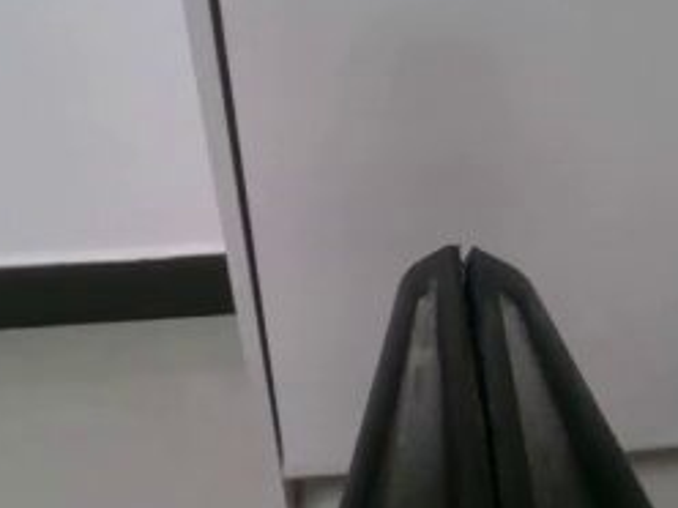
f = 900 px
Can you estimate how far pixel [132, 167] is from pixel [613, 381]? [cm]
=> Around 33cm.
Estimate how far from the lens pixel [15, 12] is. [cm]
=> 51cm from the camera.
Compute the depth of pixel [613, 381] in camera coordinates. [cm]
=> Looks like 41cm.
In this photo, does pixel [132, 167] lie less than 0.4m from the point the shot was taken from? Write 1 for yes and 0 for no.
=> 0
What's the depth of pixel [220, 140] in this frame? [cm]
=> Close to 30cm.
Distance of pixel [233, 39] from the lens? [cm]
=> Roughly 28cm from the viewpoint.
